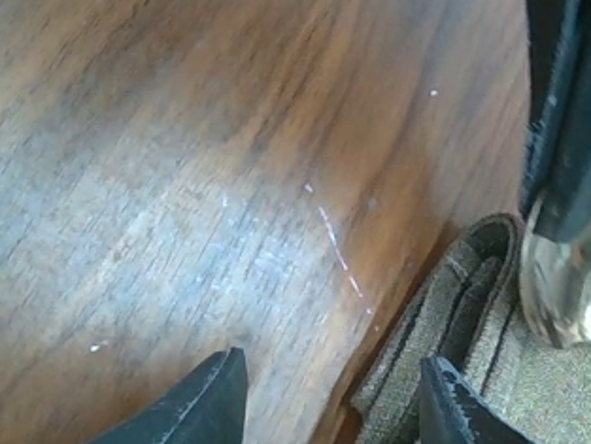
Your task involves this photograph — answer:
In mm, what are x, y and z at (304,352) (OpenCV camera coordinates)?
(3, 34, 190)

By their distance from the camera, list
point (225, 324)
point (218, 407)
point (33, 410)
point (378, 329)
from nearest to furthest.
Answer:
point (218, 407), point (33, 410), point (225, 324), point (378, 329)

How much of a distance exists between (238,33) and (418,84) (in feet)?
0.185

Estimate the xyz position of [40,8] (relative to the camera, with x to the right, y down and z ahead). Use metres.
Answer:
(-0.055, -0.046, 0.168)

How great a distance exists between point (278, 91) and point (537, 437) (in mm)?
115

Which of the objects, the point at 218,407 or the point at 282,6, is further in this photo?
the point at 282,6

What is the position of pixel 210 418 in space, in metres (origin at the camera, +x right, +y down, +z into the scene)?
(-0.013, 0.029, 0.111)

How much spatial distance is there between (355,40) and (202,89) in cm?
4.8

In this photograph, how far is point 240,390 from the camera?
0.139 metres

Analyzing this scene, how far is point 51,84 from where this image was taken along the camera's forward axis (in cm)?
16.7

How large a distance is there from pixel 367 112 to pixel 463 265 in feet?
0.165

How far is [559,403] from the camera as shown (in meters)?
0.195

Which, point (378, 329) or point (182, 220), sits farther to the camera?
point (378, 329)

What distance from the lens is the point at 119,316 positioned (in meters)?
0.169

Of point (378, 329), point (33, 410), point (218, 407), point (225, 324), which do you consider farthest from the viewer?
point (378, 329)

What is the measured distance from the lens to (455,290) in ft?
0.657

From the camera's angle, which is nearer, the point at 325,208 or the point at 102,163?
the point at 102,163

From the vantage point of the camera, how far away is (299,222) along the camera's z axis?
0.631 feet

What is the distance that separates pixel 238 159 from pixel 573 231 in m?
0.085

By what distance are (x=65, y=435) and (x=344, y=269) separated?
79 mm

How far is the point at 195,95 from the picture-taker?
0.599ft

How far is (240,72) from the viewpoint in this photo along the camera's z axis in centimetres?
18.9

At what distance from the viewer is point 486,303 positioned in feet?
0.632
